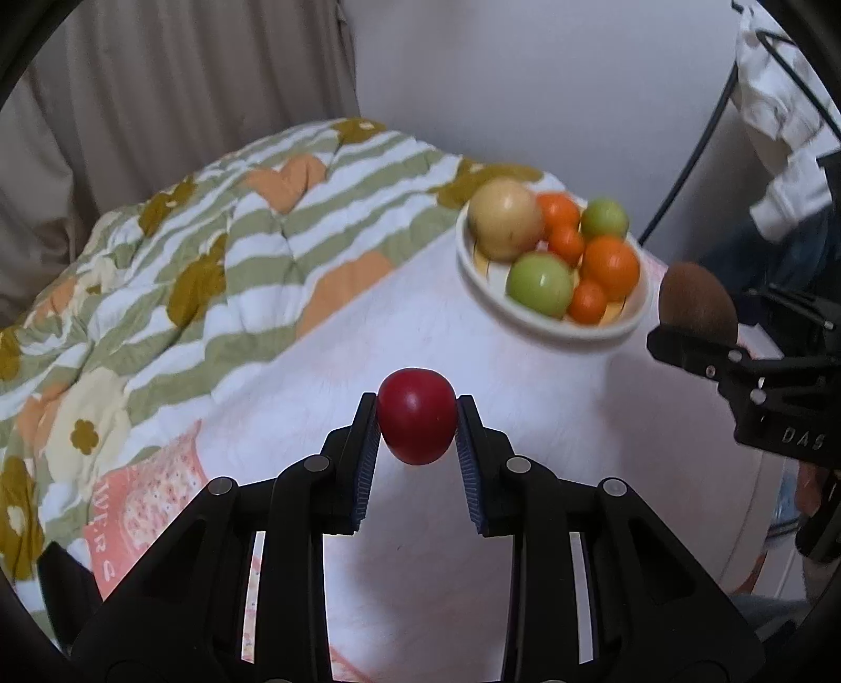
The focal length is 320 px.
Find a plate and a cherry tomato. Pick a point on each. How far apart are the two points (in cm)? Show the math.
Plate: pixel (620, 321), depth ≈ 24.5 cm
Cherry tomato: pixel (416, 402), depth ≈ 10.3 cm
Gap in the image plane ≈ 17.9 cm
Depth gap = 24.5 − 10.3 = 14.2 cm
Distance = √(gap in the image plane² + depth gap²) = √(17.9² + 14.2²) = 22.8 cm
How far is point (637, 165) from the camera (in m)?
0.572
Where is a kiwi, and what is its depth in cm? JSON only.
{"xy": [696, 302], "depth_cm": 11.0}
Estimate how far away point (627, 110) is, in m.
0.501
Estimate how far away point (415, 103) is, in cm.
92.0
